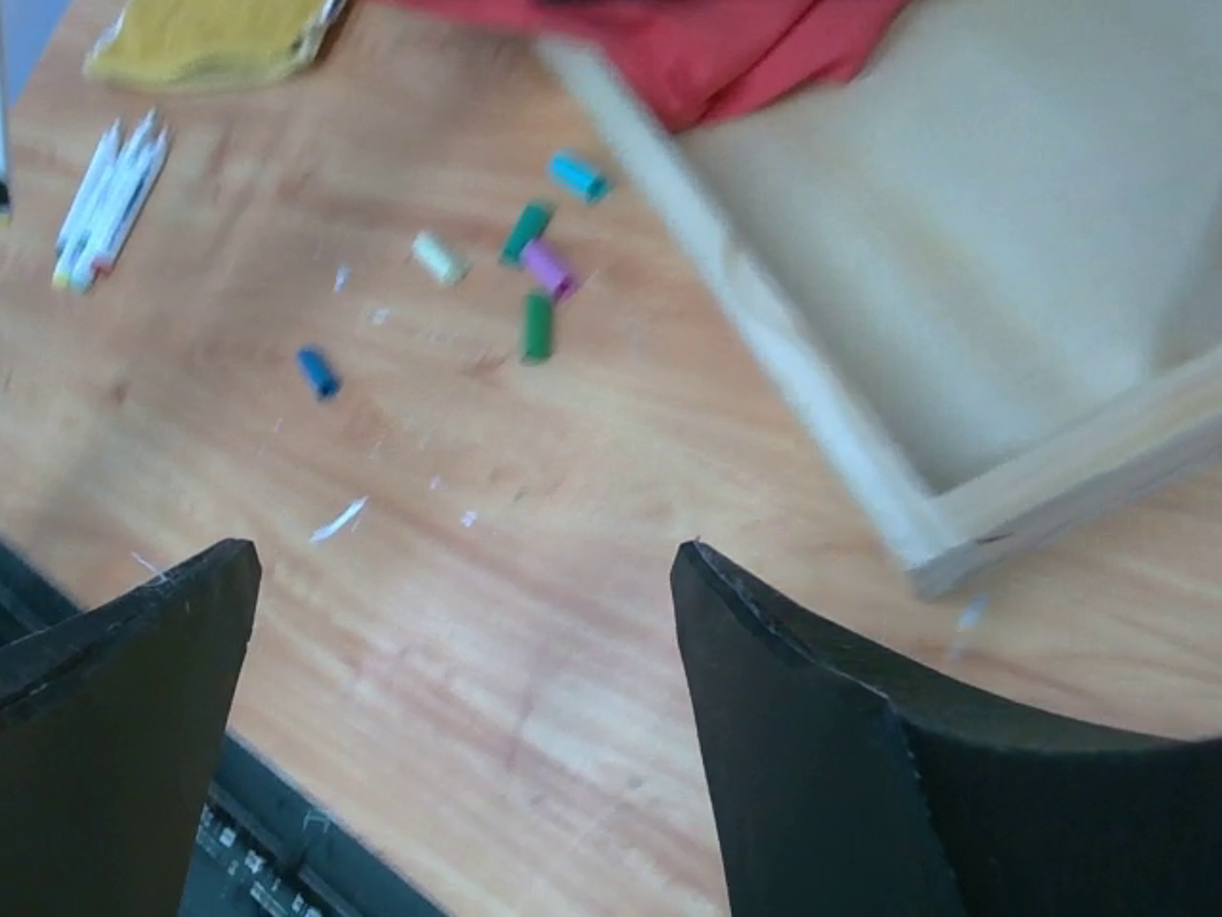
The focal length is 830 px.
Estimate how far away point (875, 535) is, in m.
0.277
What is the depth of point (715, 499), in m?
0.307
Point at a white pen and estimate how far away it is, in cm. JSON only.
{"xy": [107, 148], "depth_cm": 59.7}
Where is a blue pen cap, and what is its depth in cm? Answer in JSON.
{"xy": [573, 172], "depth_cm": 37.4}
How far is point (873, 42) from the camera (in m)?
0.320
